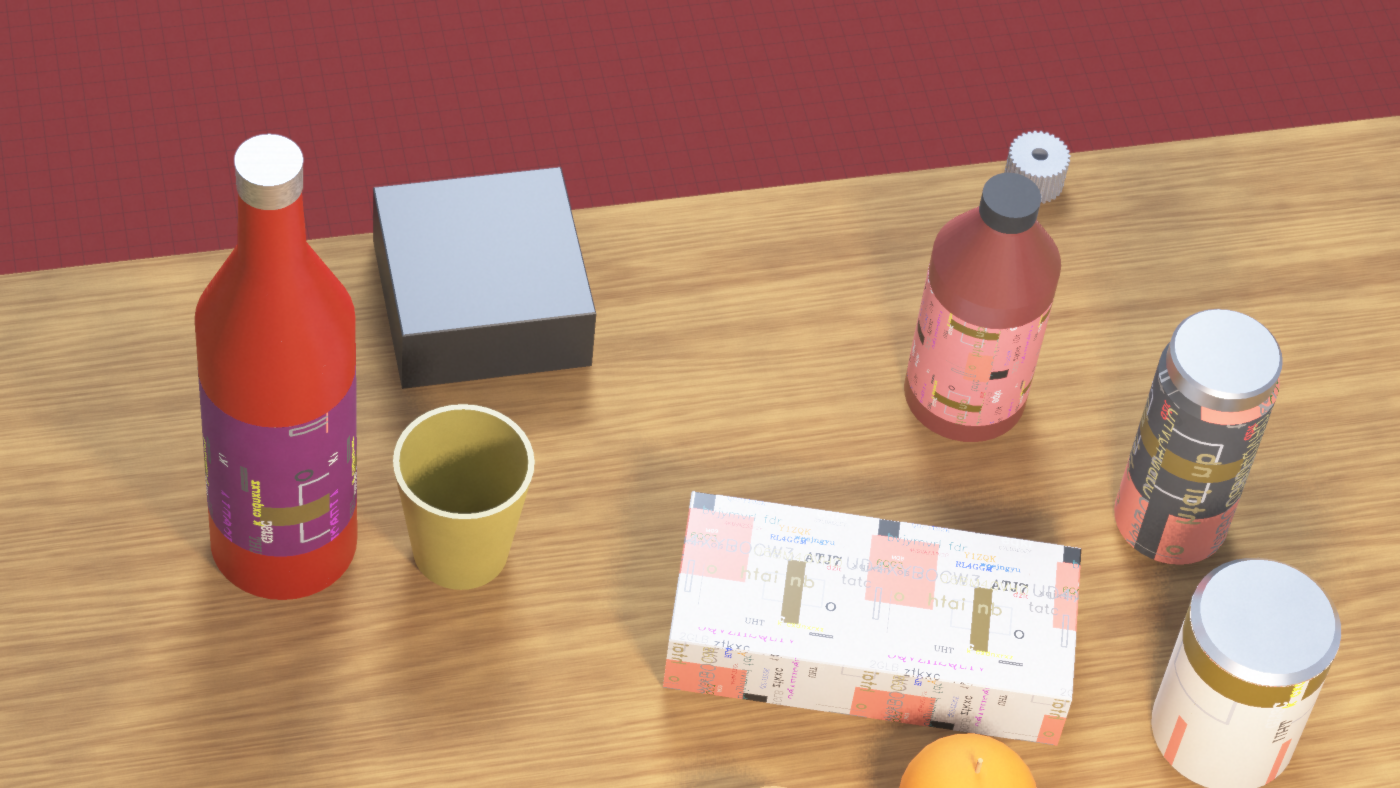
- range delta pixel [711, 75] minus the jar at [1198, 436]: 4.7 feet
- range delta pixel [638, 117] minus pixel [816, 647]: 4.6 feet
- range delta pixel [433, 176] minus the bottle at [983, 315]: 4.2 feet
